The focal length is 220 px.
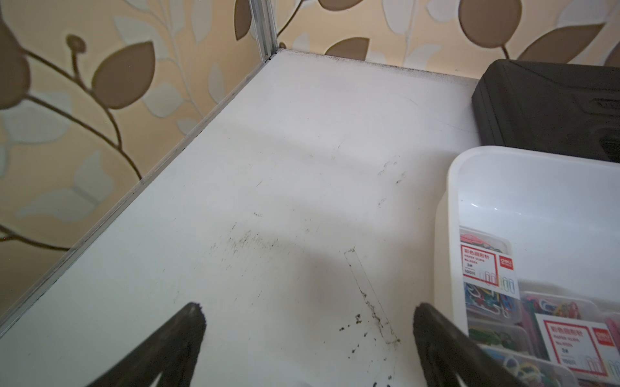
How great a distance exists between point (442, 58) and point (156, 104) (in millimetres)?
520

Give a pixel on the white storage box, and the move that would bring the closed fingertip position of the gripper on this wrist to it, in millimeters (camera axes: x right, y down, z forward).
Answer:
(446, 234), offset (107, -20, 74)

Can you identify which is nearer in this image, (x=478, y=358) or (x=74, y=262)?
(x=478, y=358)

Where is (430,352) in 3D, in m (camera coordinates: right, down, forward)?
(0.047, 0.058, 0.083)

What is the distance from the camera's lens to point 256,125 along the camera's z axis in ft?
1.171

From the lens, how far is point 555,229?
22.3 cm

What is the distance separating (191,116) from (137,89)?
0.099 meters

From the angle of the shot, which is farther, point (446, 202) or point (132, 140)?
point (132, 140)

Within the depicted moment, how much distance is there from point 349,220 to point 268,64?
38.9cm

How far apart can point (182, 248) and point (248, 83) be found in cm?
32.5

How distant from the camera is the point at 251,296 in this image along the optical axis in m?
0.212

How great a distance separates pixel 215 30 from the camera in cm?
40.6

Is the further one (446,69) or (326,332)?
(446,69)

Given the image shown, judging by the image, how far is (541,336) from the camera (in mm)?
159

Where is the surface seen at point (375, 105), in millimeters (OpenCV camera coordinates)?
(112, -139, 367)

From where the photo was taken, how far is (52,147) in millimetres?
256

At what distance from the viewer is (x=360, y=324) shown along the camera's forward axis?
0.637ft

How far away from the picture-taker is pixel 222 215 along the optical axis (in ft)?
0.872
